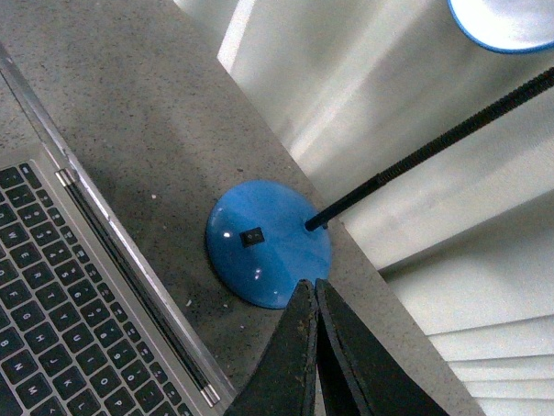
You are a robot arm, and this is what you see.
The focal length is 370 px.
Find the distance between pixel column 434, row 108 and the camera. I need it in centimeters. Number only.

33.1

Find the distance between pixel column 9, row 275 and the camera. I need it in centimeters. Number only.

26.3

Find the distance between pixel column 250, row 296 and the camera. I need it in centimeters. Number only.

33.9

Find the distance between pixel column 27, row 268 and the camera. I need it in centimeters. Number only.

27.0

